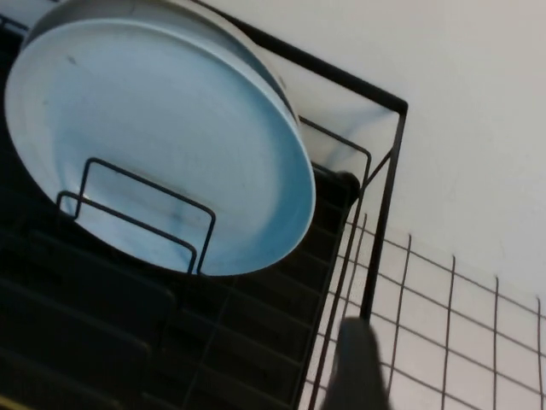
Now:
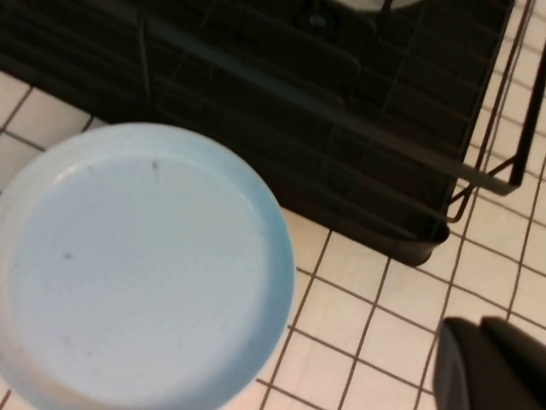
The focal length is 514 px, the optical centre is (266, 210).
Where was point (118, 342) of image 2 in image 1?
out of view
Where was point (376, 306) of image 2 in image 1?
out of view
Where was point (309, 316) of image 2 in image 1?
out of view
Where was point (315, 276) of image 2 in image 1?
out of view
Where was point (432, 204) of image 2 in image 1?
out of view
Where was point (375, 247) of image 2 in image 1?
out of view
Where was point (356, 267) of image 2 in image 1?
out of view
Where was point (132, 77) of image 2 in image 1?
out of view
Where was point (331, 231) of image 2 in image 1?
out of view
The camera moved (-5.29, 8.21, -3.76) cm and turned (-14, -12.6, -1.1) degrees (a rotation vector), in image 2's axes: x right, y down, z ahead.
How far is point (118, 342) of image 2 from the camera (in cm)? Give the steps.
In image 1: out of view, so can't triangulate
Estimated depth ≈ 33.3 cm
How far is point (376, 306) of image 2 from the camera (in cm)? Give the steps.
In image 1: out of view, so can't triangulate
Estimated depth ≈ 39.0 cm
